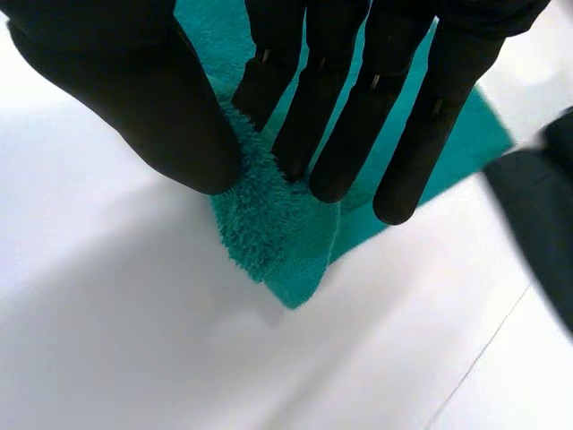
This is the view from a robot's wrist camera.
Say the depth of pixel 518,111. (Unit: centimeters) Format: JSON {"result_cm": 33.5}
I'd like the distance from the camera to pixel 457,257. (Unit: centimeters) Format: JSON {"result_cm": 23.5}
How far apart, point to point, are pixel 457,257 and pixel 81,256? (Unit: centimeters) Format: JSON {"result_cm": 22.4}
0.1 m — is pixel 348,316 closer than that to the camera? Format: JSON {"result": false}
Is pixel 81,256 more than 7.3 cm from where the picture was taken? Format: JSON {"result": true}
